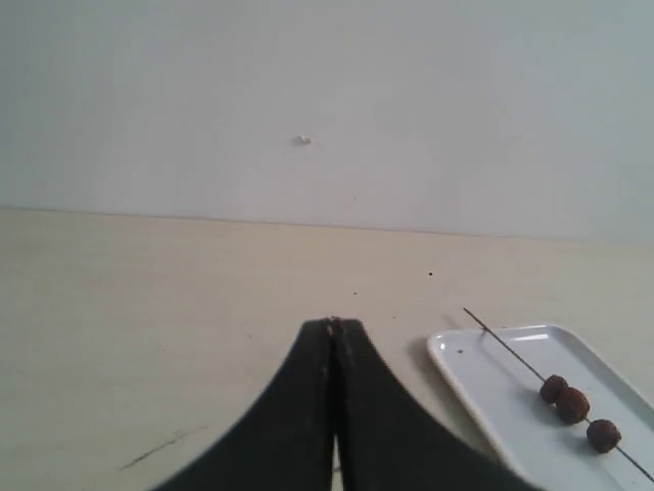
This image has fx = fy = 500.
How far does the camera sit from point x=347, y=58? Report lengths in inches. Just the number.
22.9
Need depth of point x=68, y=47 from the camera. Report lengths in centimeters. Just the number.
52.0
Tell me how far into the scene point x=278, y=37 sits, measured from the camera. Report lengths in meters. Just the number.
0.554
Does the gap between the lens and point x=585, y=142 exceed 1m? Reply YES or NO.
NO
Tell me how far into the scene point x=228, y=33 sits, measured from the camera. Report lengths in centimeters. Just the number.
54.2
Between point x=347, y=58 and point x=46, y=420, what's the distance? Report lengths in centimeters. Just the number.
45.6
